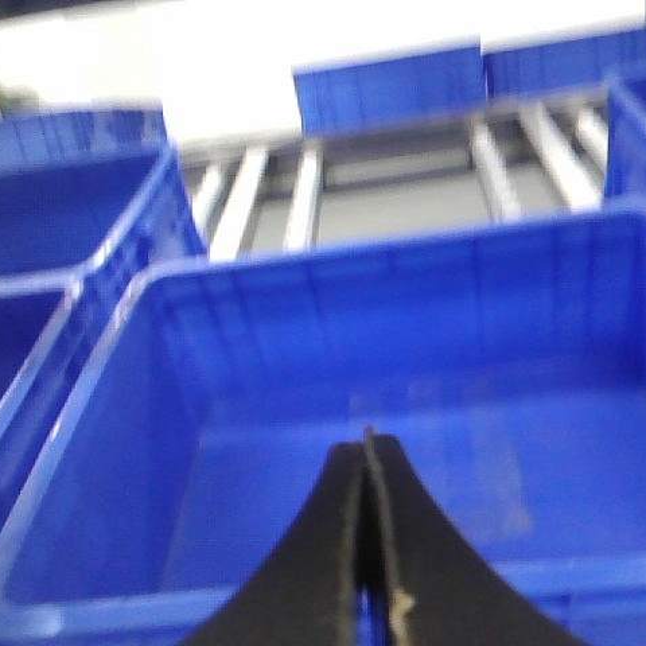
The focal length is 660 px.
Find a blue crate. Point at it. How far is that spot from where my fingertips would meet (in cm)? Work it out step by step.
Where the fingertips would meet: at (369, 489), depth ~ 11.7 cm
Blue crate: at (385, 93), depth ~ 150.9 cm
Ahead = object depth - fingertip depth = 150.9 - 11.7 = 139.2 cm
Right of the fingertips ~ 7.2 cm
Down from the fingertips ~ -51.8 cm
Straight-line distance = sqrt(ahead**2 + right**2 + down**2) = sqrt(139.2**2 + 7.2**2 + (-51.8)**2) = 148.7 cm
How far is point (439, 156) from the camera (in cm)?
120.0
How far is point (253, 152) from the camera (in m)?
1.200
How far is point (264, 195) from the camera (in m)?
1.143
